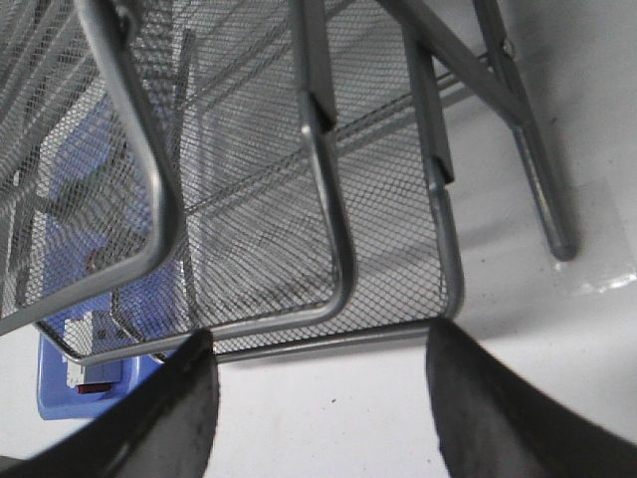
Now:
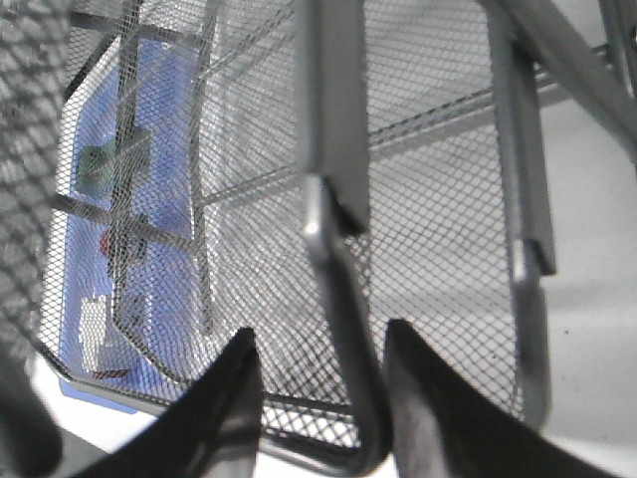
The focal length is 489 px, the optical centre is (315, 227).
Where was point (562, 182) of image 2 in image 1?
[470, 155]
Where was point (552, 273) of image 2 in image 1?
[452, 180]
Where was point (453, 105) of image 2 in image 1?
[389, 105]
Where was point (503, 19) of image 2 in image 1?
[408, 25]
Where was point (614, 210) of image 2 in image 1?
[506, 168]
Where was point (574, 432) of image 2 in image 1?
[494, 333]
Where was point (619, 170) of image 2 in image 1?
[506, 140]
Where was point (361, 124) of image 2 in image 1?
[328, 70]
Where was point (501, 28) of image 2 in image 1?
[408, 32]
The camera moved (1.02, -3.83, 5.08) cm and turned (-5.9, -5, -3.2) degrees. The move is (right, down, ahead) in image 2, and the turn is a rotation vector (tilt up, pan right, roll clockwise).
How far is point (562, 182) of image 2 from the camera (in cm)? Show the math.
Same point in image 1: (470, 155)
Lens distortion: small
Corrected for the turn = (470, 155) rotated by (5.9, 5, 3.2) degrees = (528, 110)
Disparity in y = 110 − 182 = -72 px
Pixels from centre = 110 − 227 = -117 px
Depth = (focal length × move down − pixels from centre × move ahead) / disparity = (489 × (-3.83) − (-117) × 5.08) / (-72) = (-1872.87 − (-594.36)) / (-72) = -1278.51 / (-72) = 17.8 cm
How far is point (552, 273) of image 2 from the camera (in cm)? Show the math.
Same point in image 1: (452, 180)
Lens distortion: small
Corrected for the turn = (452, 180) rotated by (5.9, 5, 3.2) degrees = (506, 136)
Disparity in y = 136 − 273 = -137 px
Pixels from centre = 136 − 227 = -91 px
Depth = (focal length × move down − pixels from centre × move ahead) / disparity = (489 × (-3.83) − (-91) × 5.08) / (-137) = (-1872.87 − (-462.28)) / (-137) = -1410.59 / (-137) = 10.3 cm
